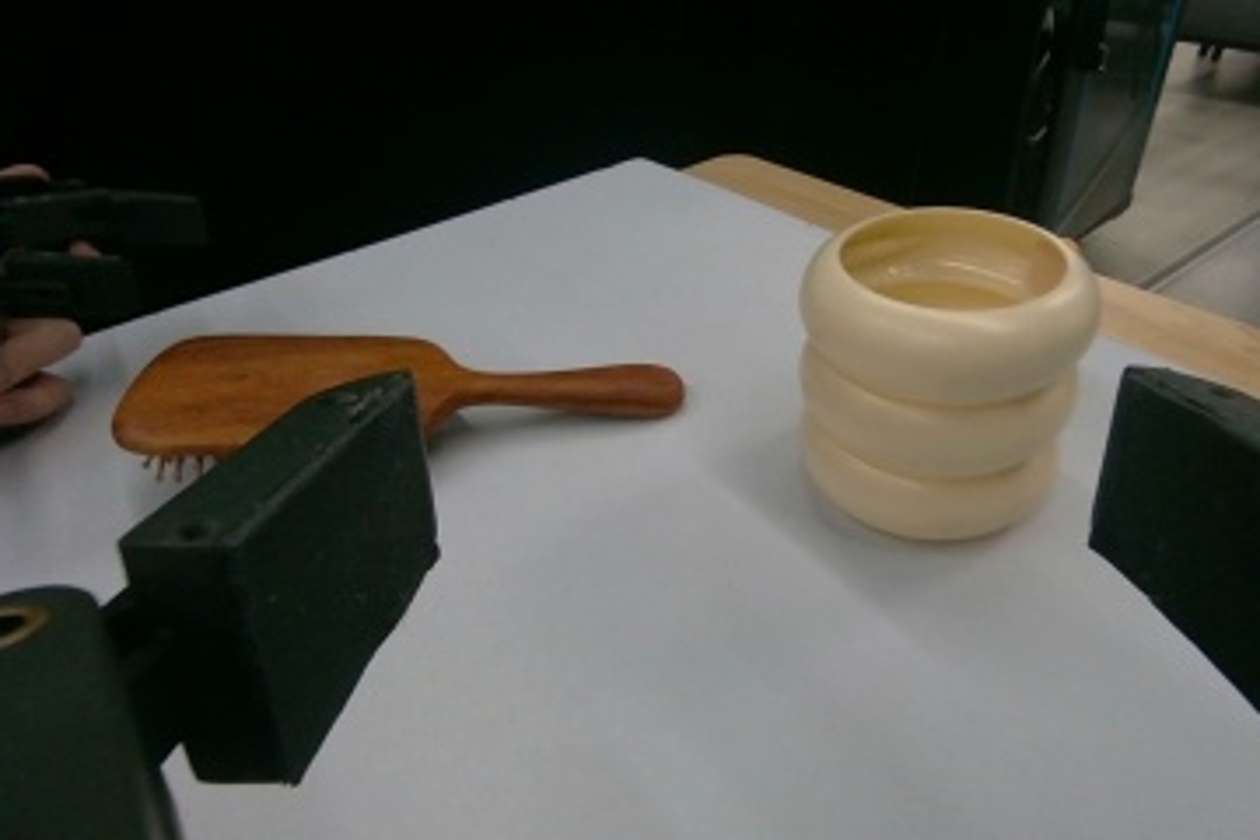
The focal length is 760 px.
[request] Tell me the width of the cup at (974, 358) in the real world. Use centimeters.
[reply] 9.4 cm
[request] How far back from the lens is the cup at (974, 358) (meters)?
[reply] 0.237 m
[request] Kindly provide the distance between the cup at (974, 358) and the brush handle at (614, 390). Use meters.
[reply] 0.174 m
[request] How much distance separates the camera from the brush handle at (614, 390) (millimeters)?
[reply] 356 mm
